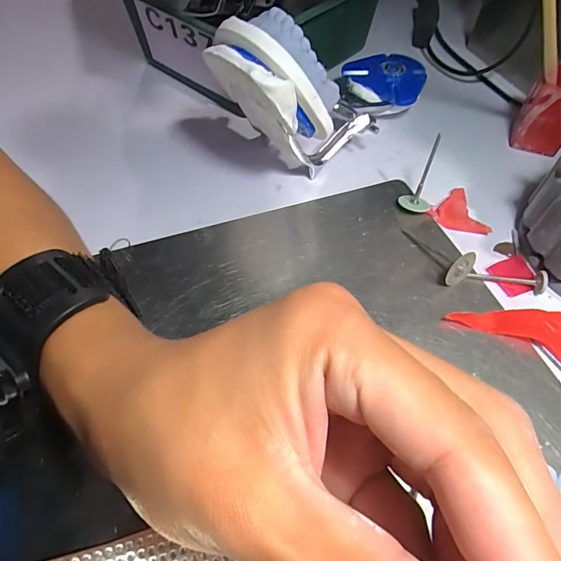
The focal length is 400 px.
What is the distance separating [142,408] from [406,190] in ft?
0.722

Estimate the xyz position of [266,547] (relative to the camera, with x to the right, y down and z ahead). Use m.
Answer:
(-0.003, 0.061, 0.093)

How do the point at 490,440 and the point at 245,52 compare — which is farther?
the point at 245,52

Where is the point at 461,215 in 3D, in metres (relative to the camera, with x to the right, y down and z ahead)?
(0.115, -0.041, 0.256)

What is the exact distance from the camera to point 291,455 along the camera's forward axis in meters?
0.102

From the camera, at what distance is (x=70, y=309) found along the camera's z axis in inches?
5.70

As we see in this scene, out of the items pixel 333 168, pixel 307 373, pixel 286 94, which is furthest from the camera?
pixel 333 168

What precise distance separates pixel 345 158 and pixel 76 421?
9.43 inches

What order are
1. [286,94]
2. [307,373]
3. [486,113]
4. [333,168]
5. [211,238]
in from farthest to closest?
[486,113] > [333,168] > [211,238] > [286,94] > [307,373]

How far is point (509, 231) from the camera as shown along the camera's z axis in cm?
25.2

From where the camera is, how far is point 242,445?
4.03 inches

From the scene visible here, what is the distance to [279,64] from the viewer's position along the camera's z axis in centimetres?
19.1

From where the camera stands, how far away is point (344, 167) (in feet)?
0.944

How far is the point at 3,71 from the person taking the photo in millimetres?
1044

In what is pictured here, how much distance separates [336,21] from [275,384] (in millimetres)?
310

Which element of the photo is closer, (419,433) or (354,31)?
(419,433)

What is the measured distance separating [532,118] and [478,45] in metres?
0.151

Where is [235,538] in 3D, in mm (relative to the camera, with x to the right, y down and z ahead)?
(-11, 60, 95)

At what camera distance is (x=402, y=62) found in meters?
0.312

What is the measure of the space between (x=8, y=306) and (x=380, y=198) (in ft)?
0.696

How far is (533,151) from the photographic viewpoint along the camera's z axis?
0.294 m

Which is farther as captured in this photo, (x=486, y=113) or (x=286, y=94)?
(x=486, y=113)

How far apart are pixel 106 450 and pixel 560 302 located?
0.772ft
